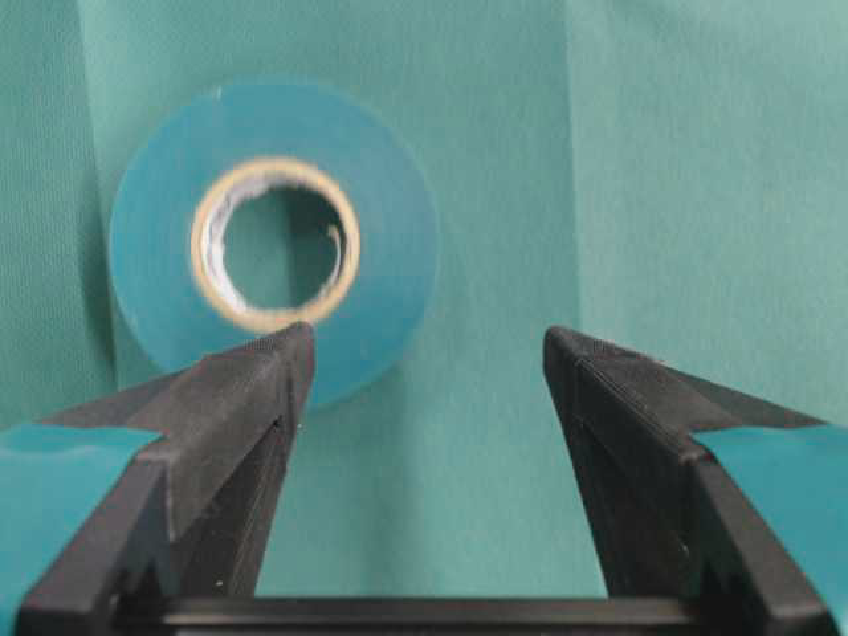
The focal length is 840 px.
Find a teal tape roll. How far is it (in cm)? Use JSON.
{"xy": [245, 139], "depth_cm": 17.6}
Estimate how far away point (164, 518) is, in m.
0.09
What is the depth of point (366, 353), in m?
0.18
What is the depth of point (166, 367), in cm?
17.9
